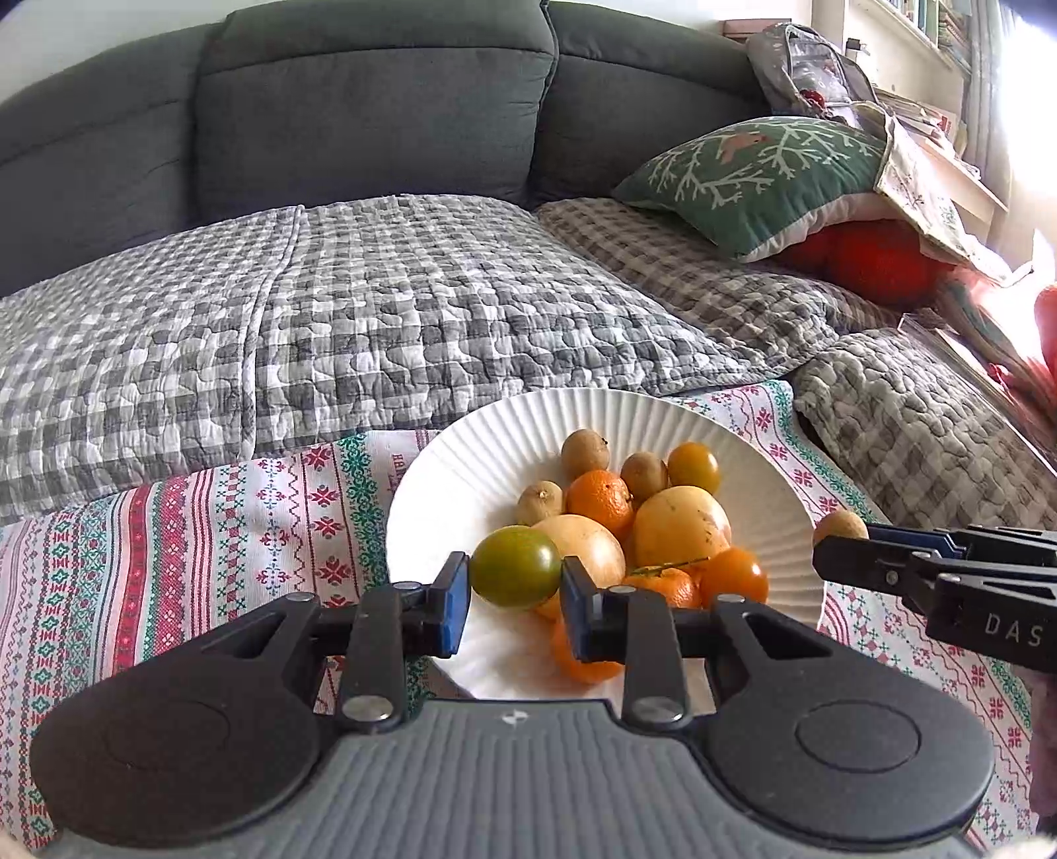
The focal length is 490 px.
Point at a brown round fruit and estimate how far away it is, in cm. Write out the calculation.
Location: (585, 451)
Edges: (561, 459), (607, 444)
Size in pixels = √((607 - 561)² + (459 - 444)²) = 48 px
Physical size ≈ 2.6 cm
Depth = focal length · physical size / size in pixels = 490 · 2.6 / 48 = 26.5 cm
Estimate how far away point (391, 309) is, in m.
0.34
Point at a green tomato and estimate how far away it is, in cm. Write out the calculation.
Location: (515, 567)
Edges: (515, 525), (515, 607)
Size in pixels = 607 - 525 = 82 px
Physical size ≈ 2.5 cm
Depth = focal length · physical size / size in pixels = 490 · 2.5 / 82 = 14.9 cm
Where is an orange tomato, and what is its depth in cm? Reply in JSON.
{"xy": [732, 571], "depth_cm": 18.9}
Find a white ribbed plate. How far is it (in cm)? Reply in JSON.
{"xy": [460, 490], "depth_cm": 24.7}
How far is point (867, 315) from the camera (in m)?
0.43
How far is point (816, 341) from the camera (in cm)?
36.0
